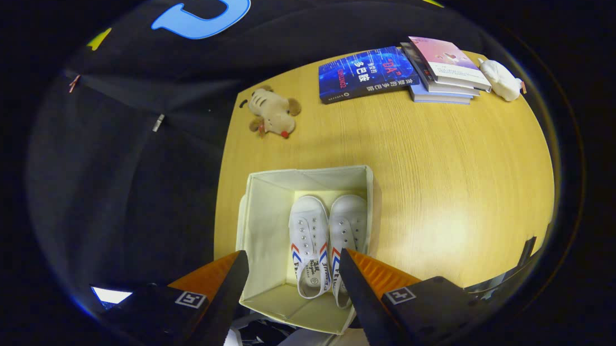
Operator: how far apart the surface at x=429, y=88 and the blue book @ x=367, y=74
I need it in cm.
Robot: 16.4 centimetres.
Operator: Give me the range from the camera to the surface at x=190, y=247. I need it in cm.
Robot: 74.5 centimetres.
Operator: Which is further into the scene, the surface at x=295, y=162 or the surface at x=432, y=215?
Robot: The surface at x=295, y=162.
